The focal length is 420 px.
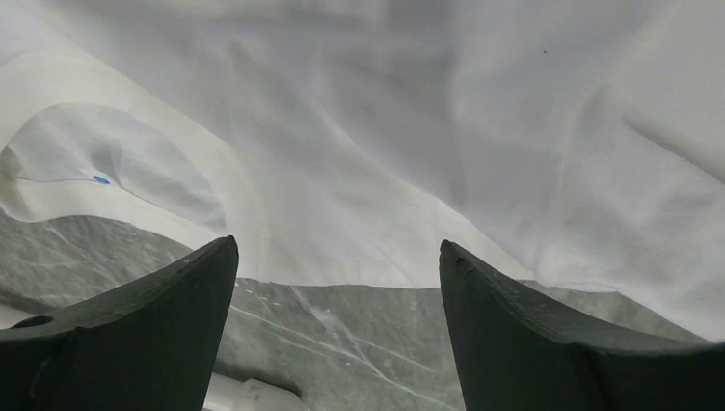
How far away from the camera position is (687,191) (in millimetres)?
153

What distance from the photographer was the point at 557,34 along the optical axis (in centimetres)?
13.9

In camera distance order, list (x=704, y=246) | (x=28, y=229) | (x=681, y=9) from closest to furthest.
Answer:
(x=681, y=9) → (x=704, y=246) → (x=28, y=229)

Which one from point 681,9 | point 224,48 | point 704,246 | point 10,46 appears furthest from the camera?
point 10,46

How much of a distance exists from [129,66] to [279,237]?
0.368 feet

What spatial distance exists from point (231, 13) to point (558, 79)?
0.427ft

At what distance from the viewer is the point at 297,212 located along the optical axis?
219 millimetres

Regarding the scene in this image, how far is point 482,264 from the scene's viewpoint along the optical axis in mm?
117

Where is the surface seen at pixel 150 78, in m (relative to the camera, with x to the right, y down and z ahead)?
(-0.101, -0.060, 0.194)

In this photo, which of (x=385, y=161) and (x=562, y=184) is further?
(x=385, y=161)

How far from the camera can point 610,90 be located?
0.482ft

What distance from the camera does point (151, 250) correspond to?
0.886ft

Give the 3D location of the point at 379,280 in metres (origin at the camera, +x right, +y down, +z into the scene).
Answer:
(0.009, 0.042, 0.234)

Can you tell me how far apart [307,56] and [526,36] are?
0.273 ft

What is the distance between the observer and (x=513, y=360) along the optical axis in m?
0.081

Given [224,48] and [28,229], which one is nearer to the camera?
[224,48]

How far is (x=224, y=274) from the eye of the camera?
0.443 ft

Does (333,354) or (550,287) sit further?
(333,354)

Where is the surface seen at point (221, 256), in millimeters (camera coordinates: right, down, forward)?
(-45, 16, 131)

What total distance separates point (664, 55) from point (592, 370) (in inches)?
5.19

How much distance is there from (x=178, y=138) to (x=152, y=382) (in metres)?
0.150

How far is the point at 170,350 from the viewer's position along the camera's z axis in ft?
0.313

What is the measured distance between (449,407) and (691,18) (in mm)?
261
